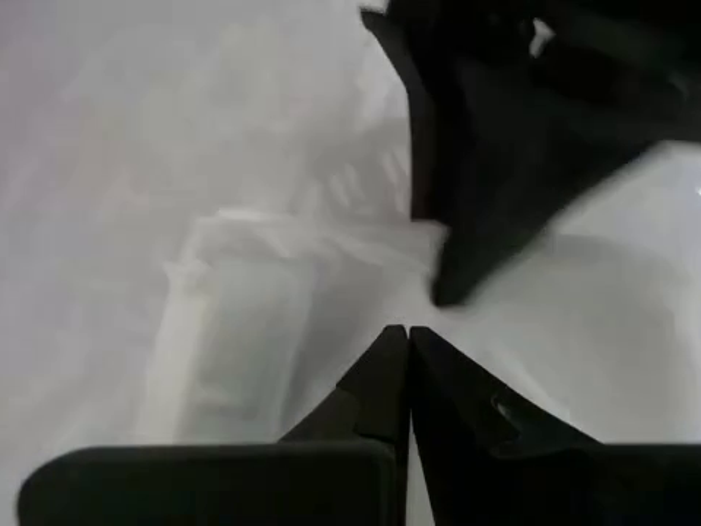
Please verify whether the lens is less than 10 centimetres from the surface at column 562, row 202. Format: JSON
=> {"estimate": false}
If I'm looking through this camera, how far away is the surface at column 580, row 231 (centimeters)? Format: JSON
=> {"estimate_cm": 17.1}
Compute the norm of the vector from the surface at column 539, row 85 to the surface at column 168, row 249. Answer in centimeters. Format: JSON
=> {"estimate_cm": 12.0}
